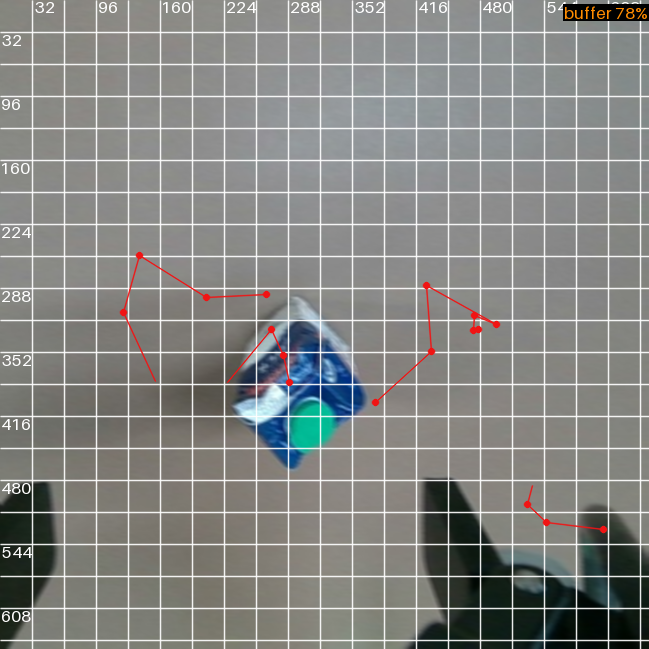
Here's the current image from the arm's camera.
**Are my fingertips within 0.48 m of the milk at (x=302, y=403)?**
yes

